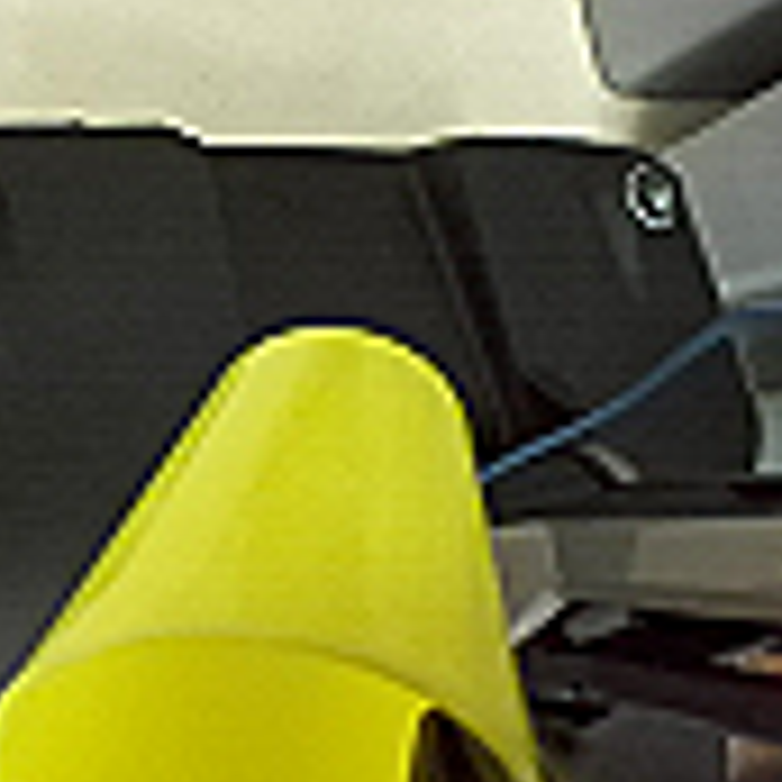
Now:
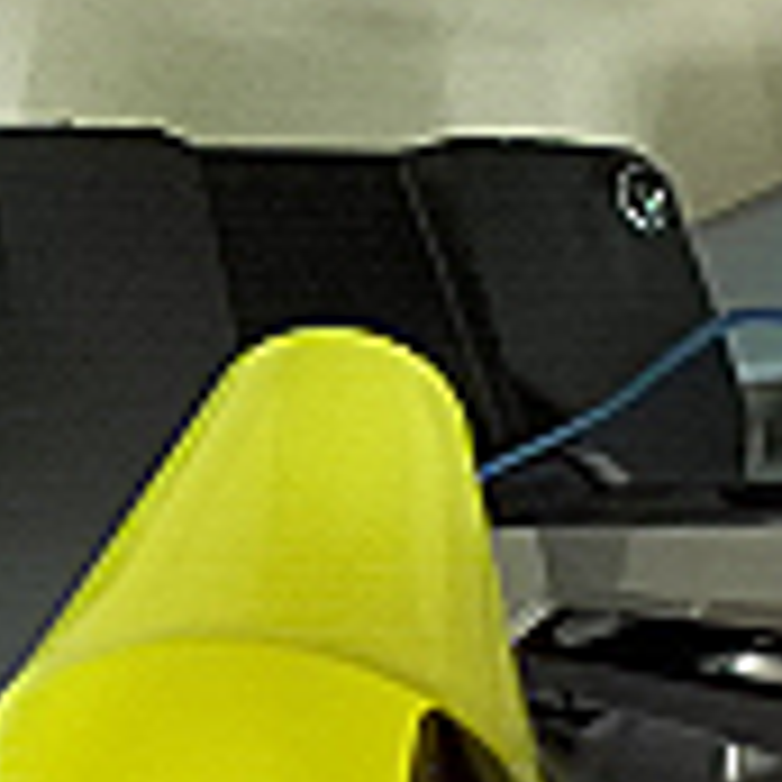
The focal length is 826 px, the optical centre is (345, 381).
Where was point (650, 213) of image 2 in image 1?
[659, 213]
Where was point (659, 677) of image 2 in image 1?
[664, 672]
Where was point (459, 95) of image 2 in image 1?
[467, 94]
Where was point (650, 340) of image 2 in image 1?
[658, 339]
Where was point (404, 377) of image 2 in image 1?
moved
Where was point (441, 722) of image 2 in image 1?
on the gripper
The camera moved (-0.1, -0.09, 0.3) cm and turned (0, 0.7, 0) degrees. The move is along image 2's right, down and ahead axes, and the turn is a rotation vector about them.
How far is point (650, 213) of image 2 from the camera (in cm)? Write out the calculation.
In image 1: (659, 213)
Lens distortion: small
Without the rotation = (659, 213) rotated by (0, -0.7, 0) degrees = (648, 214)
Shift in x = 648 - 650 = -2 px, too small to triangulate
Depth ≈ 66.8 cm
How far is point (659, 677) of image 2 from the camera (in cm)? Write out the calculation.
In image 1: (664, 672)
Lens distortion: small
Without the rotation = (664, 672) rotated by (0, -0.7, 0) degrees = (652, 671)
Shift in x = 652 - 659 = -7 px, too small to triangulate
Depth ≈ 28.8 cm
